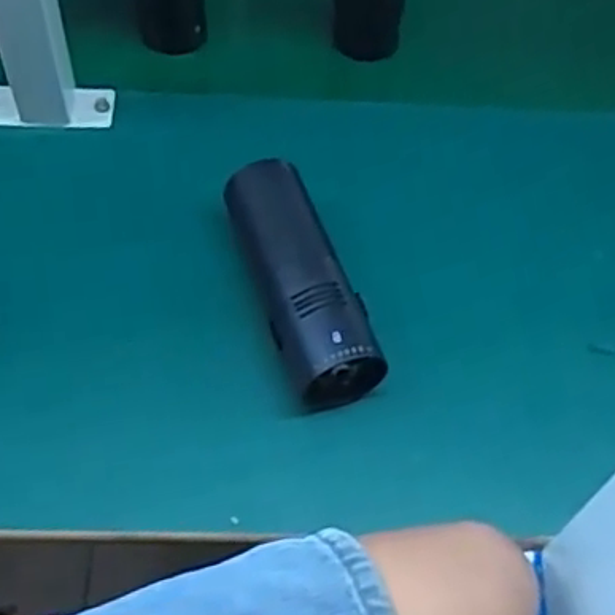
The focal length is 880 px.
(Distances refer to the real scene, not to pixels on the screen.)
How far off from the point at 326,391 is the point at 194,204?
0.193 metres

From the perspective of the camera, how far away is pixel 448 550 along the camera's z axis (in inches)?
17.79

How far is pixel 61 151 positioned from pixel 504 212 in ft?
1.080

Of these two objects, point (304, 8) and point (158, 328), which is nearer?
point (158, 328)

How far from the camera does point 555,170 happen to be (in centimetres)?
64.2

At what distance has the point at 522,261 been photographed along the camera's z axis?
613mm

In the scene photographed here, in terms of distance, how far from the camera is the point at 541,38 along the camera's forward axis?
766 mm

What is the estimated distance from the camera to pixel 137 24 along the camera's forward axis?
72.3cm

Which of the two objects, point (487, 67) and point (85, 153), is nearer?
point (85, 153)

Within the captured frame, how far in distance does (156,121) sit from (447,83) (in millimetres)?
262

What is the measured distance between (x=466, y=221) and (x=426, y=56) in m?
0.212

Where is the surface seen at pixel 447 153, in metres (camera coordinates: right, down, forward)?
(0.100, -0.111, 0.633)

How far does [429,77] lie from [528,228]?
0.674ft

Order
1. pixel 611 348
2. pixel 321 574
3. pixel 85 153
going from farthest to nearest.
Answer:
pixel 85 153, pixel 611 348, pixel 321 574

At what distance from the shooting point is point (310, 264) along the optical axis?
0.540 meters

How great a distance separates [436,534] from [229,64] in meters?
0.443

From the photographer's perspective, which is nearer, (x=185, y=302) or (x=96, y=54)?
(x=185, y=302)

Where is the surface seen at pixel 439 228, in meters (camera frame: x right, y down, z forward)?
(0.091, -0.055, 0.608)

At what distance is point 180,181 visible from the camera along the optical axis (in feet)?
2.130

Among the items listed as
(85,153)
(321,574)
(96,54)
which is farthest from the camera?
(96,54)

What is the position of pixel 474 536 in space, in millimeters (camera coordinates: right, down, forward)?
(85, 117, 454)

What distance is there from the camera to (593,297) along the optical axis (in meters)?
0.611

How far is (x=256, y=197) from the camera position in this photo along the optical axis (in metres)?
0.566
